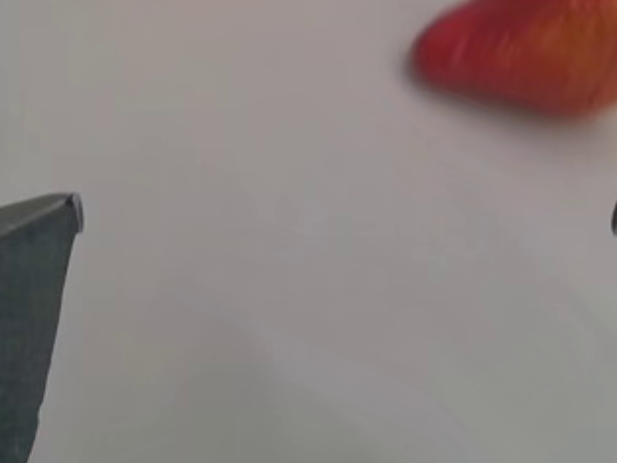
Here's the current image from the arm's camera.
1. How far does the camera sit from point [531, 77], in m? No need to be exact. Tell me briefly.
It's 0.22 m away.
2. the depth at the red fruit at [560, 20], in m? No need to be exact. Tell me briefly.
Approximately 0.21 m.
3. What distance is point [405, 32] from the camera at, in m? No need to be exact. Tell me briefly.
It's about 0.26 m away.
4. Please tell me the depth of point [468, 87] as seen from the camera. Measure in m. No need to be exact. Tell me briefly.
I'd estimate 0.23 m.
5. distance from camera to point [509, 64], in m? No need to be exact. Tell me briefly.
Roughly 0.22 m from the viewpoint.
6. Depth reading at point [497, 91], in m? No need to be exact. Tell me briefly.
Roughly 0.23 m from the viewpoint.
7. At what distance from the camera does point [588, 26] appear, in m? No need to be exact. Tell me briefly.
Roughly 0.21 m from the viewpoint.
8. How far does the camera sit from point [543, 150], in m? No need to be exact. Tell me briefly.
Looks like 0.23 m.
